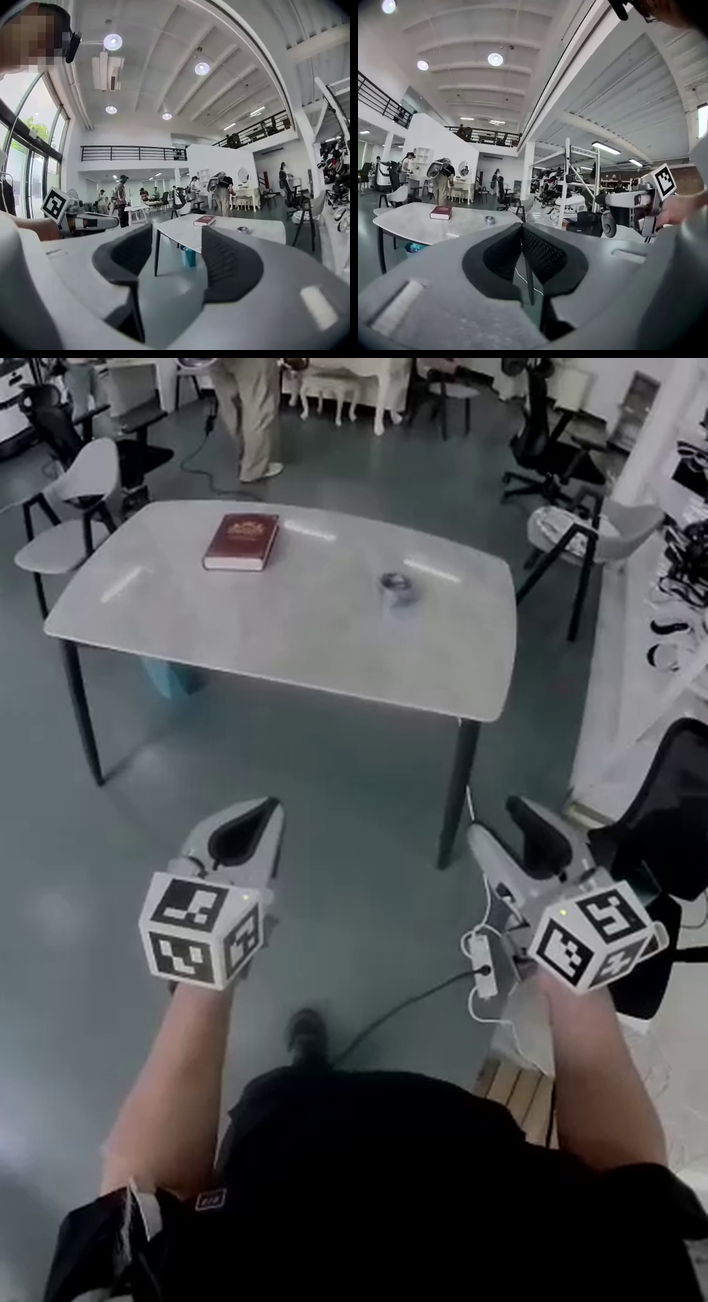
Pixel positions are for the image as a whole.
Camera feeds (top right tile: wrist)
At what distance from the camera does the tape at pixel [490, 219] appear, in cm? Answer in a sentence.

From where the picture was taken, the tape at pixel [490, 219] is about 78.9 cm away.

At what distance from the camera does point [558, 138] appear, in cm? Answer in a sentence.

From where the picture was taken, point [558, 138] is about 350.1 cm away.

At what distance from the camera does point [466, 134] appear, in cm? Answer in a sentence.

From where the picture was taken, point [466, 134] is about 526.4 cm away.

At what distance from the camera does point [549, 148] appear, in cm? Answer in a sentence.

From where the picture was taken, point [549, 148] is about 409.2 cm away.

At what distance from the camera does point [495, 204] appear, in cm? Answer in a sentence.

From where the picture was taken, point [495, 204] is about 399.4 cm away.

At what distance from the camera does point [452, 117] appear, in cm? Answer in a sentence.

From where the picture was taken, point [452, 117] is about 650.7 cm away.

